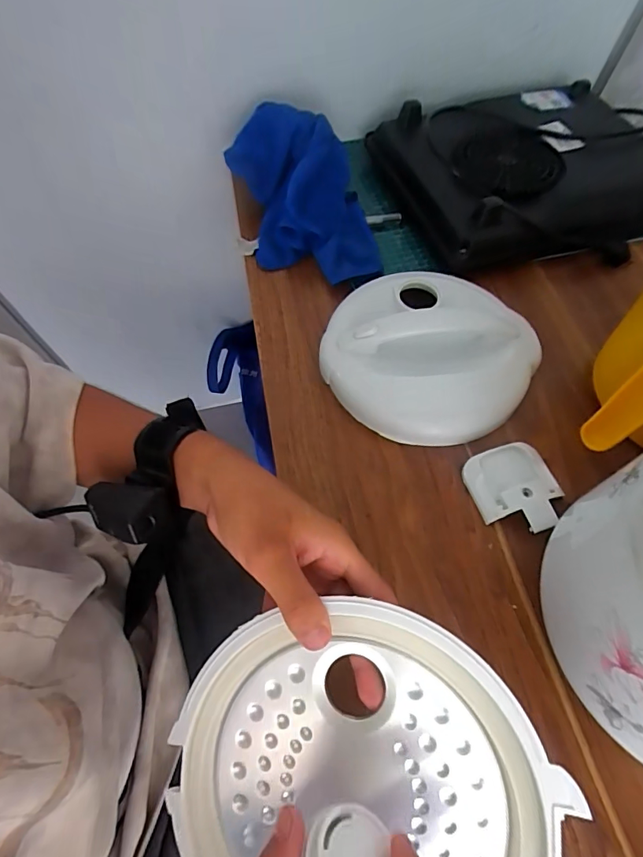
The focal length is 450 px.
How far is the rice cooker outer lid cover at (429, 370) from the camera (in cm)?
44.0
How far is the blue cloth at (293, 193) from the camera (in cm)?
52.4
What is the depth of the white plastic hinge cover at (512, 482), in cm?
38.7
